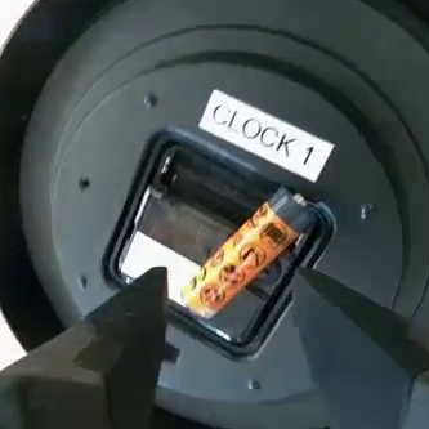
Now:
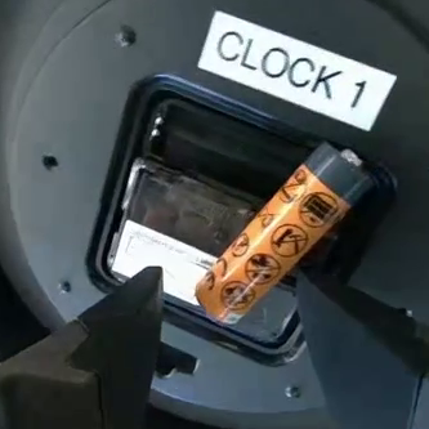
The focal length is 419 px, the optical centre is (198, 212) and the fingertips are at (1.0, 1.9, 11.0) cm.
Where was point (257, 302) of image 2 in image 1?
[227, 302]
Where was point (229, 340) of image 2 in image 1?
[206, 337]
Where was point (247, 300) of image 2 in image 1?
[220, 300]
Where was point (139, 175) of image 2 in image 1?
[149, 199]
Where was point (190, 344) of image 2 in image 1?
[175, 337]
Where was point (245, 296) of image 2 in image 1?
[218, 296]
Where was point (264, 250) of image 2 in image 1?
[234, 262]
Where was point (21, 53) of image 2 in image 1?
[73, 103]
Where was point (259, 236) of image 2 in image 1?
[231, 251]
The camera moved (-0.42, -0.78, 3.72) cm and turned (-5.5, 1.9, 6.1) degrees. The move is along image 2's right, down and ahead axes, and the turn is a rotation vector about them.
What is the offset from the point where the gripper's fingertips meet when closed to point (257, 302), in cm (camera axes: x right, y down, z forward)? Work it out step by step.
Same point in image 1: (227, 302)
Lens distortion: small
Without the rotation = (227, 302) rotated by (5.5, -1.9, -6.1) degrees = (220, 258)
Parallax in y = 258 - 302 = -44 px
Pixels from centre = 258 - 212 = 46 px
Depth = (focal length · move down - pixels from centre · move ahead) / parallax = (419 · (-0.78) - 46 · 3.72) / (-44) = (-326.82 - 171.12) / (-44) = -497.94 / (-44) = 11.3 cm
Right of the camera = (x - centre x) · depth / focal length = (257 - 198) · 11.3 / 419 = 1.6 cm
Down from the camera = (y - centre y) · depth / focal length = (302 - 212) · 11.3 / 419 = 2.4 cm
Offset = (right, down, depth) - fingertips = (1.6, 2.4, 11.3) - (1.0, 1.9, 11.0) = (0.6, 0.5, 0.3) cm
If I closed now, would that point be between the fingertips? yes
